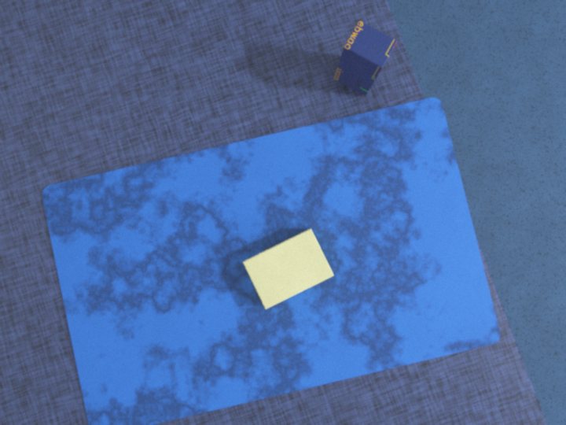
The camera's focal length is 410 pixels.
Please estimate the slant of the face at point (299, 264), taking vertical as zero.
90°
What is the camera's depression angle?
87°
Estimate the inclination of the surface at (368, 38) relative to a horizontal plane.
0°
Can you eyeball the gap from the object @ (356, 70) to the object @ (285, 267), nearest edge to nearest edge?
0.153 m
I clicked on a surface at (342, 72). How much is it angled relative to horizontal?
90°
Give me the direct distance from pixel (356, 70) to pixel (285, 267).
0.203 m
